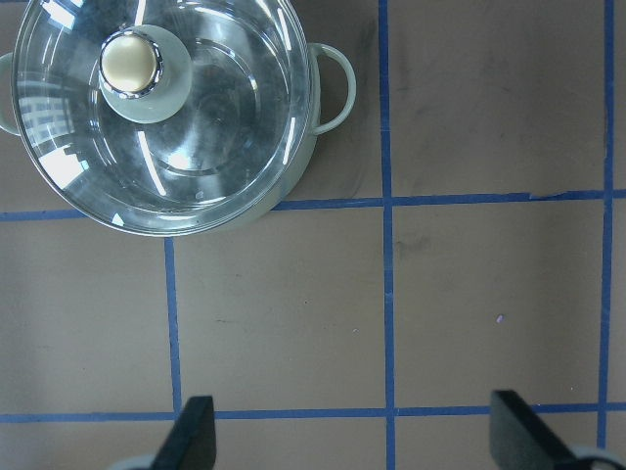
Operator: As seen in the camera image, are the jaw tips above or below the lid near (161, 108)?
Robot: Below.
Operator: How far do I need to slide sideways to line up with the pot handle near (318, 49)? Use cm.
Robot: 1.0 centimetres left.
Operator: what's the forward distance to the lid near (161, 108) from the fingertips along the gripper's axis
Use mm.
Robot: 170 millimetres.
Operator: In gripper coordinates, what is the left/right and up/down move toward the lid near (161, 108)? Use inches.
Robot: 4.7 inches left, 5.2 inches up.
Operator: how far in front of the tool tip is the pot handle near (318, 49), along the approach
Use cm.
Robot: 22.0 centimetres.
